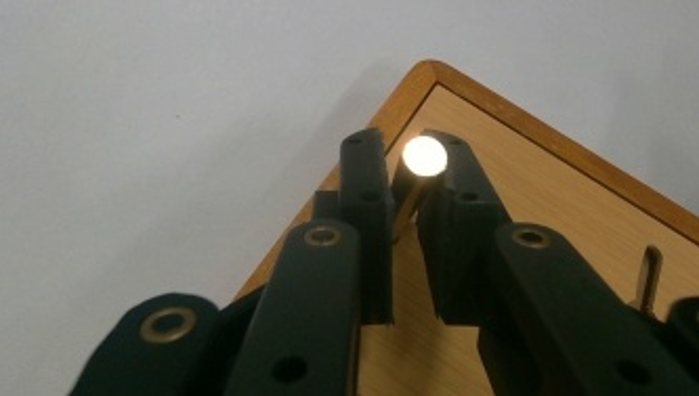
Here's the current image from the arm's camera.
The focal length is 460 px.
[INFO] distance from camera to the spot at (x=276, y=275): 0.06 metres
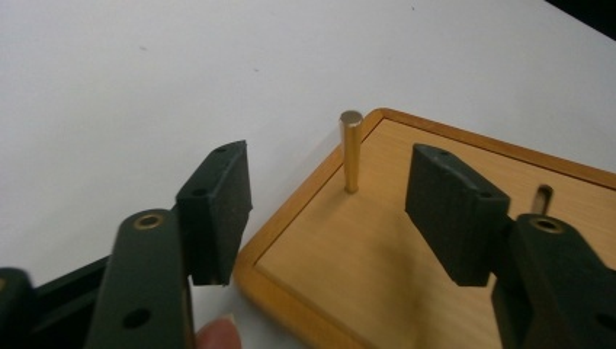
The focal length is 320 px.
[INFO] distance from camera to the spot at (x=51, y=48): 0.17 metres
